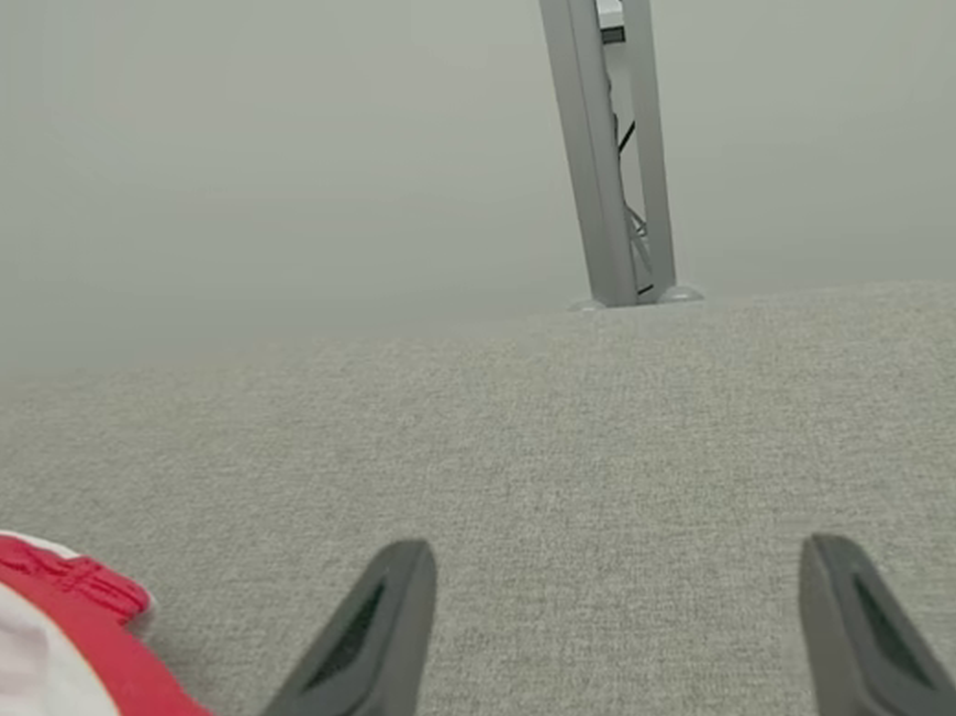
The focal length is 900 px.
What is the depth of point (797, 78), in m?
0.60
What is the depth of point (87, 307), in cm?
73.1
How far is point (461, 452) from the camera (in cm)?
30.1
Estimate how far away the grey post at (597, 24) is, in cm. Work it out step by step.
Real size ~ 6.9 cm
Edge pixels: (545, 31), (650, 18)
Size in the image = sqrt((650 - 545)**2 + (31 - 18)**2) = 106 px
Depth = focal length * real size / size in the image = 900 * 6.9 / 106 = 58.6 cm
